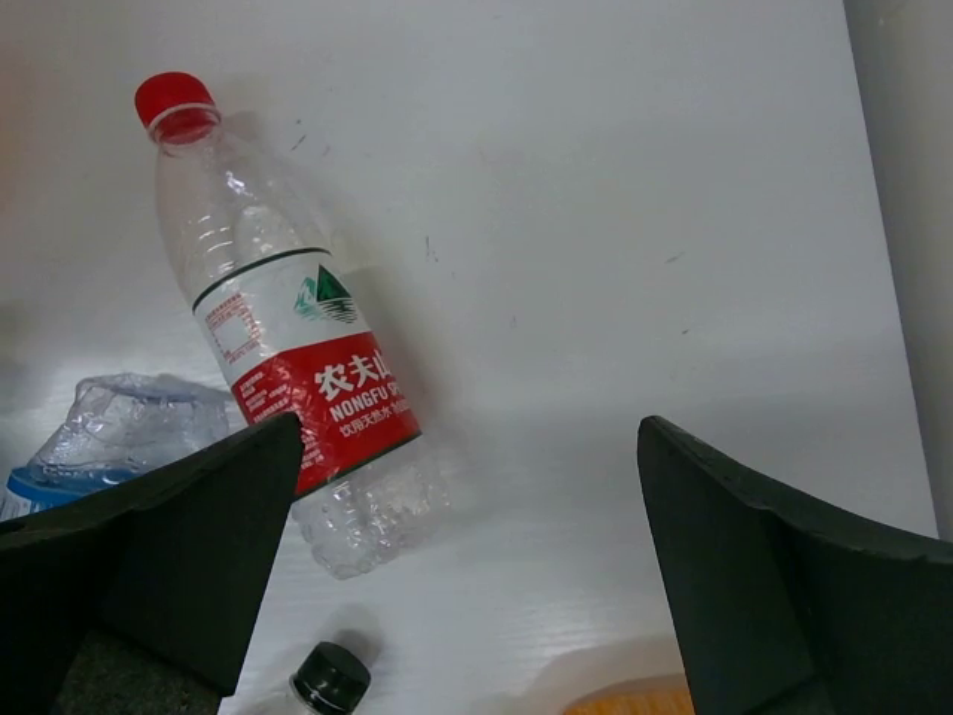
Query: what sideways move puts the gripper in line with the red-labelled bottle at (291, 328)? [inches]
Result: 2.8 in to the left to line up with the red-labelled bottle at (291, 328).
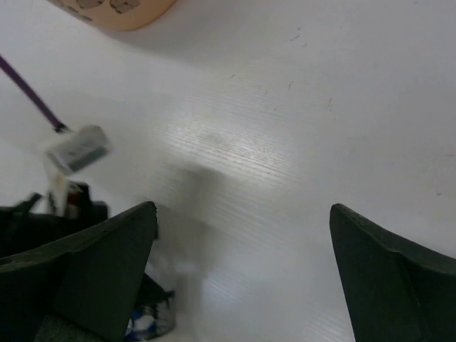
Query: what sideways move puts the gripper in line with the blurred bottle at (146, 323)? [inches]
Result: 3.8 in to the left to line up with the blurred bottle at (146, 323).
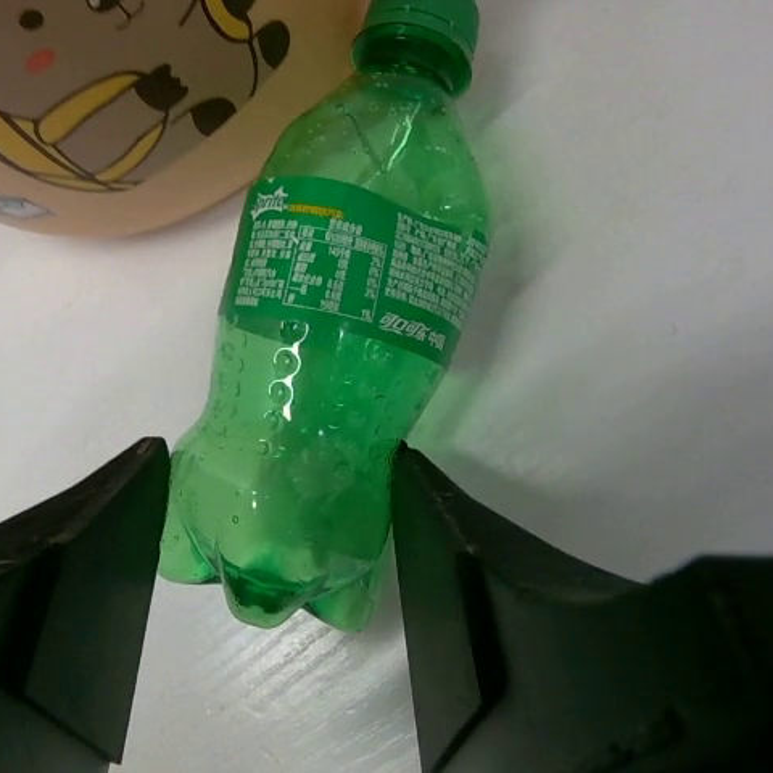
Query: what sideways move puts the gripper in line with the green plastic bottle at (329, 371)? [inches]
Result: 0.4 in to the right to line up with the green plastic bottle at (329, 371).
